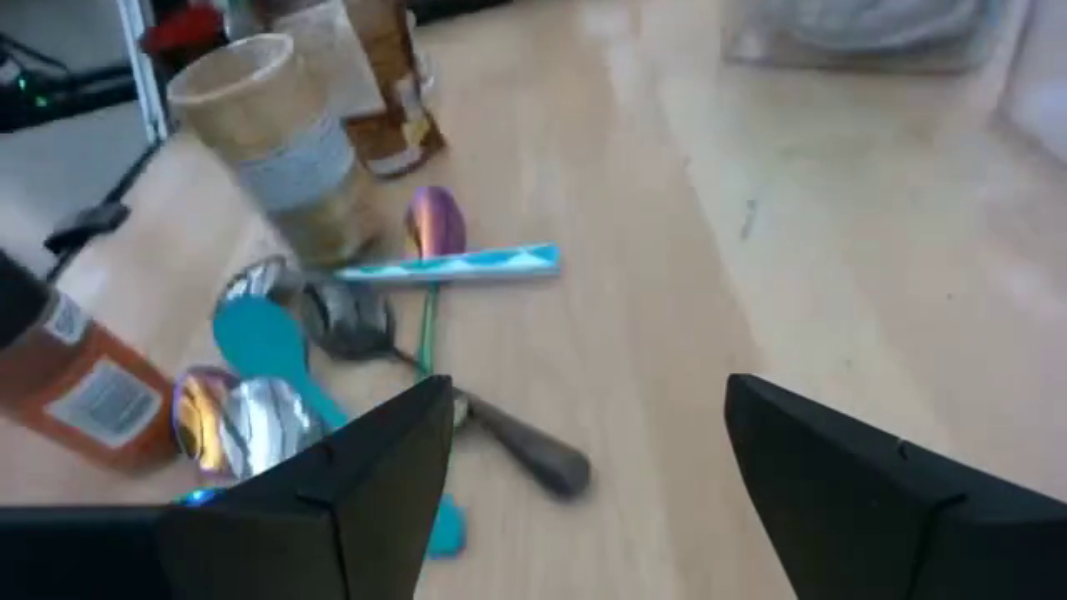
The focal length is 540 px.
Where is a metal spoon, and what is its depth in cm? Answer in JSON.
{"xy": [544, 457], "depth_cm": 19.7}
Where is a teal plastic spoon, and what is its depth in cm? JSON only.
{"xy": [264, 340], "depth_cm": 26.1}
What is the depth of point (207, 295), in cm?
31.6
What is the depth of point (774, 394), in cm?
9.4
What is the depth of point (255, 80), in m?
0.220
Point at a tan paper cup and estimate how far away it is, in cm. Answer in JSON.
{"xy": [274, 124], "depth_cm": 23.1}
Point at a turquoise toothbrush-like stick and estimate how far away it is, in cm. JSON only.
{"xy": [445, 264], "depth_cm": 27.1}
